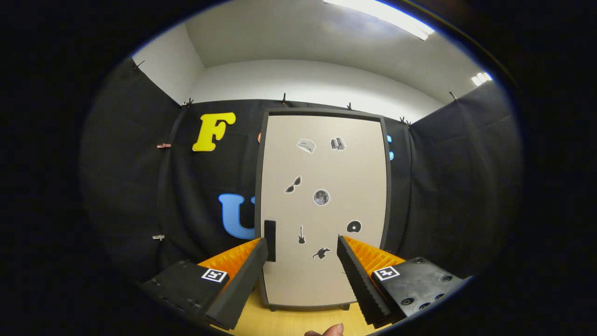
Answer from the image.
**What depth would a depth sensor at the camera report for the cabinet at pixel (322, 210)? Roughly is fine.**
~37 cm.

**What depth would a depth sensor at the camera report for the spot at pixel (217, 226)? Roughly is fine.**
~75 cm.

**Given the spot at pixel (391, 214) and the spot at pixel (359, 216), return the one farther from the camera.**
The spot at pixel (391, 214).

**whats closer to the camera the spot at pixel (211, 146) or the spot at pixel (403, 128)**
The spot at pixel (211, 146).

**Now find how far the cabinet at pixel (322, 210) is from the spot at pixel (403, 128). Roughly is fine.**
~110 cm.

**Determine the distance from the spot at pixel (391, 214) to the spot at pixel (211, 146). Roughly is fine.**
~124 cm.

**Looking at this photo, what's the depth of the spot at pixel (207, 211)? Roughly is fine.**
~76 cm.

